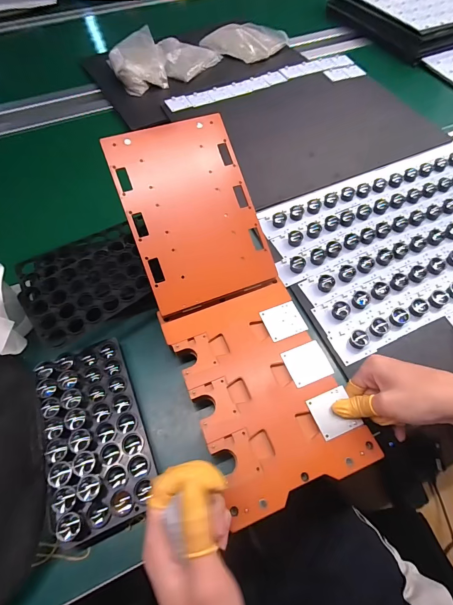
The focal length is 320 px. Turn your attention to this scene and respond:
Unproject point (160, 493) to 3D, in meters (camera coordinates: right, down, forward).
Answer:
(-0.049, 0.140, 0.237)

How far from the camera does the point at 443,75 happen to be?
0.744m

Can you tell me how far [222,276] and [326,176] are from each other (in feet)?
1.133

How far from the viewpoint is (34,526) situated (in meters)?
0.309

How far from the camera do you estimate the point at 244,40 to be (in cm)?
77.7

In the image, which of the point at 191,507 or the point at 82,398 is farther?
the point at 82,398

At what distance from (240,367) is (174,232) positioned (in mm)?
185

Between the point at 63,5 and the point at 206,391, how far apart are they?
1295 millimetres

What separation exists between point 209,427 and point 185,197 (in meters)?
0.277

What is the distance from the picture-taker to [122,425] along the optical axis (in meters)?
0.359

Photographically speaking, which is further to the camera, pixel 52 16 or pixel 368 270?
pixel 52 16

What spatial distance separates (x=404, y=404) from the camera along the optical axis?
0.301 metres

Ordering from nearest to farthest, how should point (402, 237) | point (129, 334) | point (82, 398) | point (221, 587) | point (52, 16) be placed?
point (221, 587) → point (82, 398) → point (129, 334) → point (402, 237) → point (52, 16)

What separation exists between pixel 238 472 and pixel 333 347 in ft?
0.636

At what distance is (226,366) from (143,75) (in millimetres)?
690

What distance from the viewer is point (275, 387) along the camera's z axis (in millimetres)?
366

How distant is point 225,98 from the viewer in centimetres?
69.3

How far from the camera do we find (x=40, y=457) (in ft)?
1.068

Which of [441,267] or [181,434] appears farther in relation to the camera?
[441,267]

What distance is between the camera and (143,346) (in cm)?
43.0

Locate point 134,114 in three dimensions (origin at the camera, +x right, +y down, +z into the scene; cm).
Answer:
(-19.7, -40.2, 68.8)

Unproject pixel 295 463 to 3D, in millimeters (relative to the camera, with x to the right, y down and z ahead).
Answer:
(70, 163, 327)

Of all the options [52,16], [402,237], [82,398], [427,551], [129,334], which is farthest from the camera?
[52,16]
